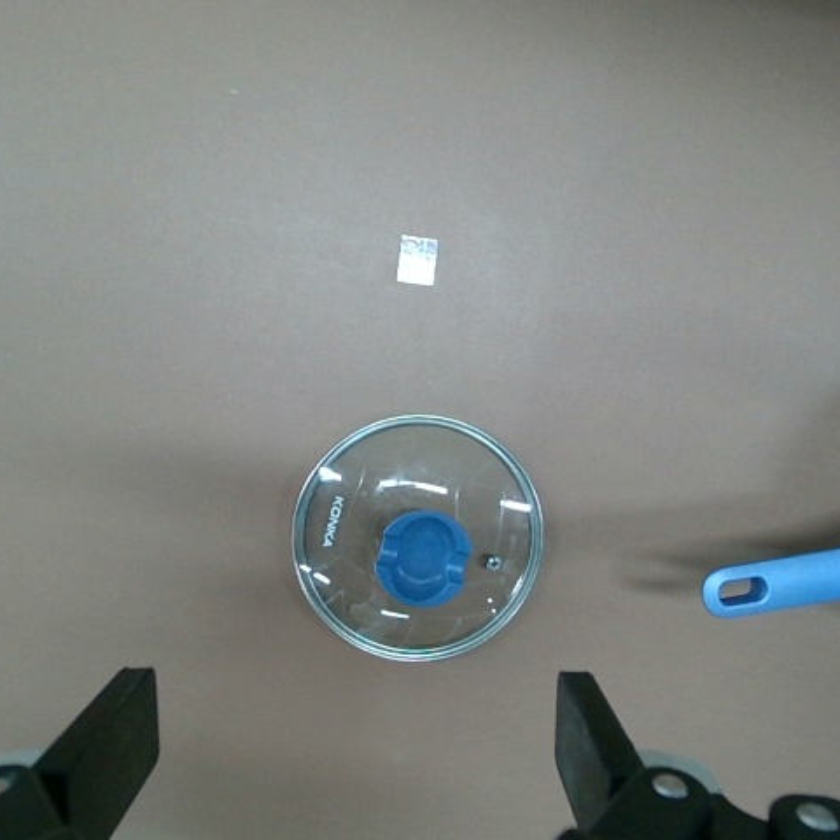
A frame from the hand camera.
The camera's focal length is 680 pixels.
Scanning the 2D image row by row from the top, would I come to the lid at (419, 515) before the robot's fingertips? yes
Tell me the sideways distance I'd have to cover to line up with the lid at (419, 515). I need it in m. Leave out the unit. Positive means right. 0.020
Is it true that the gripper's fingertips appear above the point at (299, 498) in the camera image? no
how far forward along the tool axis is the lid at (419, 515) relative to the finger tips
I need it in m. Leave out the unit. 0.246
